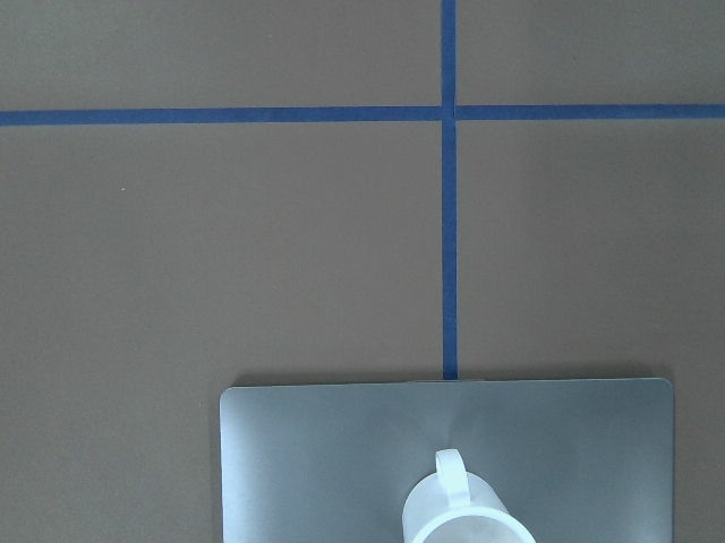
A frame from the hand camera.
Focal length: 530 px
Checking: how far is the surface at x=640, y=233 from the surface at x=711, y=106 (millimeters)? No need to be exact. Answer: Approx. 99 mm.
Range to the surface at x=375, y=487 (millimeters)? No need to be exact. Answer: Approx. 356 mm.
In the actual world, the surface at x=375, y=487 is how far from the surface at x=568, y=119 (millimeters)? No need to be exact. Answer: Approx. 280 mm.
